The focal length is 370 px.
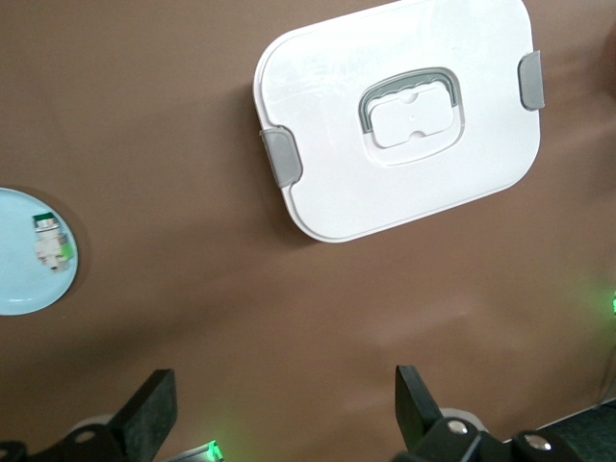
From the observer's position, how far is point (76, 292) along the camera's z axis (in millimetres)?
557

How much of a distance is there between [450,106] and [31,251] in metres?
0.595

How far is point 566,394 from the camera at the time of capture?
31.23 inches

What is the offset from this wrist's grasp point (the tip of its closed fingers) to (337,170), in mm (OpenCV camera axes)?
(40, -135, 259)

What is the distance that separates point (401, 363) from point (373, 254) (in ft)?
0.744

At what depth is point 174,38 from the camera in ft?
1.623

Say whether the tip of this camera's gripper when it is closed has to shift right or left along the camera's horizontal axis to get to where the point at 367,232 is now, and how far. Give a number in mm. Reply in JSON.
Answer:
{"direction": "right", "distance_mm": 78}

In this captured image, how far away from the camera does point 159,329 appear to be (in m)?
0.595

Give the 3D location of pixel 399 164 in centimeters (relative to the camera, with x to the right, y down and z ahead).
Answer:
(10.3, -8.3, 43.4)

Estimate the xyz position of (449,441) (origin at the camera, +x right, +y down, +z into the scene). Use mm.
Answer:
(37, 55, 98)

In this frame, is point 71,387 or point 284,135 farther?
point 71,387

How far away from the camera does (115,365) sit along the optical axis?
59.8 cm

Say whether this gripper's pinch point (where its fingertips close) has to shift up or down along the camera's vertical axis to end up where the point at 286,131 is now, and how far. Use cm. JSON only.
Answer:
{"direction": "up", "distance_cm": 17.5}

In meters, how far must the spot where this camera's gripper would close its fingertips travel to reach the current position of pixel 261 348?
0.496

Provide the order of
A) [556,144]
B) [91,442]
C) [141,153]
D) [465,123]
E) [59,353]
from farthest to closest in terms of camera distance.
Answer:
[556,144] > [59,353] > [141,153] > [465,123] > [91,442]

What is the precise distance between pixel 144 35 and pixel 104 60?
0.063m

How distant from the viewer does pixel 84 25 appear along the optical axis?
47.3cm

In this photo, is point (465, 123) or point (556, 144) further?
point (556, 144)

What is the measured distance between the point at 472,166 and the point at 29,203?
589 millimetres

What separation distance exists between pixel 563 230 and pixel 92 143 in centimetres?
79.6

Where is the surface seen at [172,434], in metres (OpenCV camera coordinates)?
(-0.243, 0.350, 0.649)

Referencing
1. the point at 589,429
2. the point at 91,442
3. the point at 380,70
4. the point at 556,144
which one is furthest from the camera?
the point at 589,429

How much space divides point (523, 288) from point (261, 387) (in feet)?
1.703

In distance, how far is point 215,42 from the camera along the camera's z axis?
0.505m

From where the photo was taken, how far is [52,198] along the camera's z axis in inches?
20.42

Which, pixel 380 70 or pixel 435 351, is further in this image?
pixel 435 351

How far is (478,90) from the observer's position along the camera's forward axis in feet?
1.394
